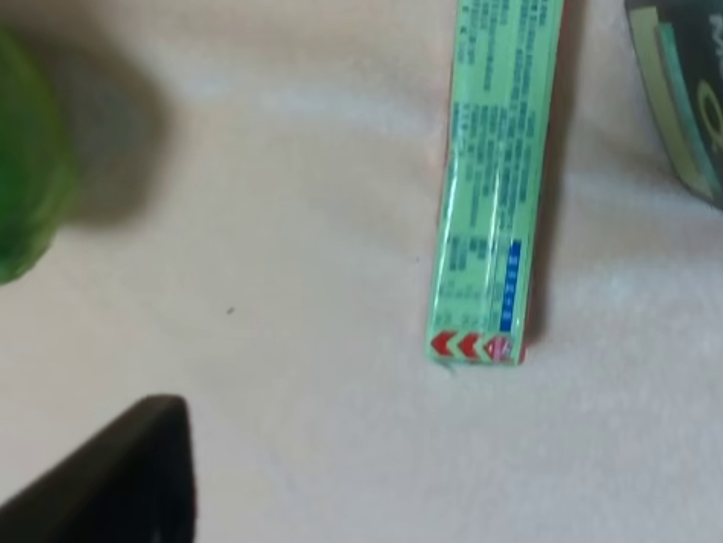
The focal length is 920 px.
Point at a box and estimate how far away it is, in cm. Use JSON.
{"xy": [496, 133], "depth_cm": 25.5}
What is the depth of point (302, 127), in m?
0.271
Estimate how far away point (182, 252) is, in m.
0.278
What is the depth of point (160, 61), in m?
0.266
